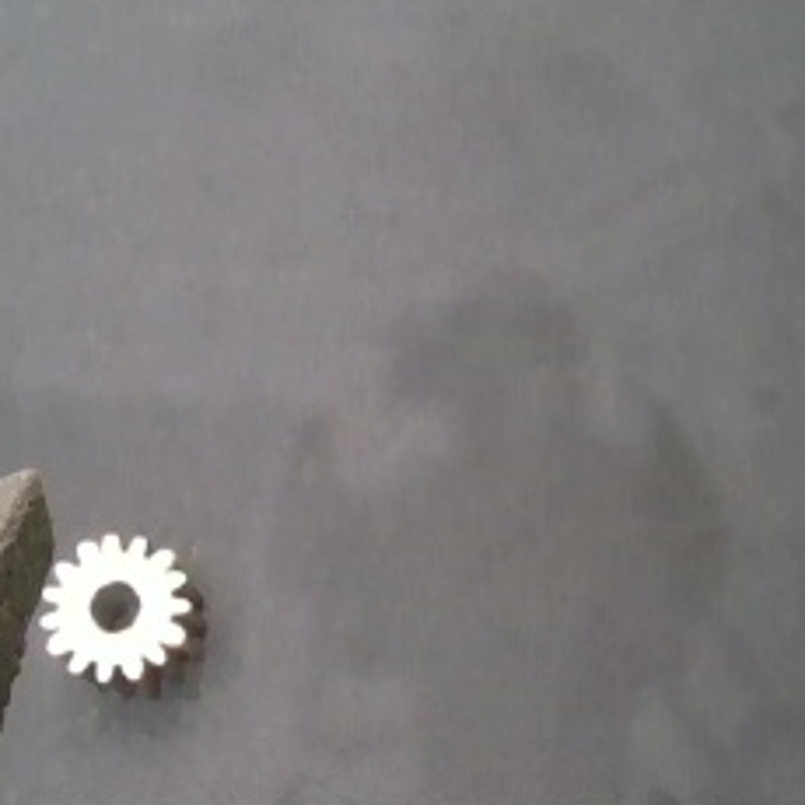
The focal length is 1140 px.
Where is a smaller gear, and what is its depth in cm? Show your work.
Location: (124, 621)
Opposite edges: (94, 682), (153, 551)
Apparent size = √((153 - 94)² + (682 - 551)²) = 144 px
Real size ≈ 4.0 cm
Depth = focal length · real size / apparent size = 1140 · 4.0 / 144 = 31.7 cm
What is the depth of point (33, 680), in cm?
33.8
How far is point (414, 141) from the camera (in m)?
0.382
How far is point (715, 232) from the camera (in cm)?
36.9
